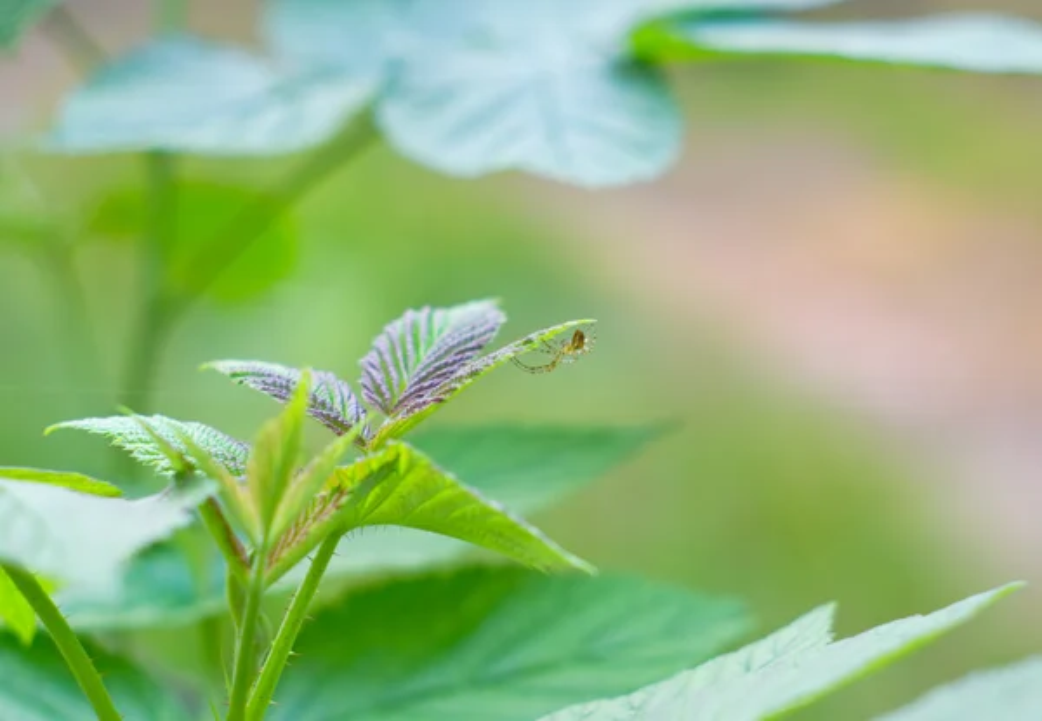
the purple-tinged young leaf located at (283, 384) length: 2.1 cm
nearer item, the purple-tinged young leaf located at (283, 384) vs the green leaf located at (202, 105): the purple-tinged young leaf
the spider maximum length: 1.3 cm
